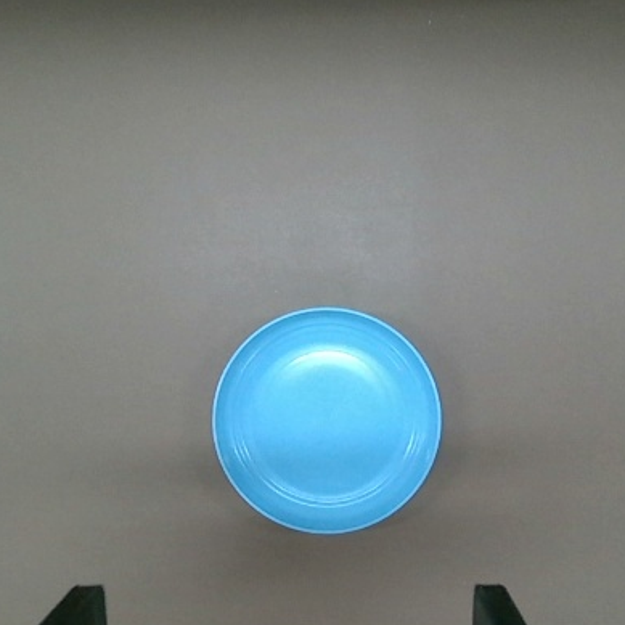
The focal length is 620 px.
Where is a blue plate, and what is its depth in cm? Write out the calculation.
Location: (328, 400)
Endpoints: (212, 420), (441, 420)
Size in the image = 441 - 212 = 229 px
Actual size ≈ 19.7 cm
Distance from the camera = focal length · actual size / size in the image = 620 · 19.7 / 229 = 53.3 cm
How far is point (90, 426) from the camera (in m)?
0.56
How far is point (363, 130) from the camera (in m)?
0.55
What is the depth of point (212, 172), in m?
0.55
